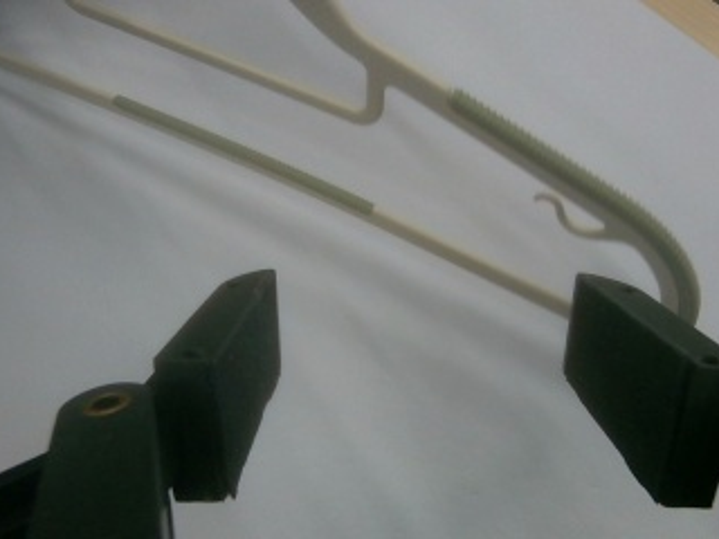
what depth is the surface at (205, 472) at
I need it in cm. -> 7.2
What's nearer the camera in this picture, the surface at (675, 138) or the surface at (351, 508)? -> surface at (351, 508)
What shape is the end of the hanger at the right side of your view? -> It is a rounded bend that curves downward.
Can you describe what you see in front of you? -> A cream-coloured plastic clothes hanger with green-grey strips lies on a white surface. My two dark gripper fingers reach in from the lower left and the right. A bit of something light brown shows in the top right corner.
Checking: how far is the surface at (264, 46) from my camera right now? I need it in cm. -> 31.6
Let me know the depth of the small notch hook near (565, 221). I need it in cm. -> 25.5
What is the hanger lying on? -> The hanger is lying on a plain white surface.
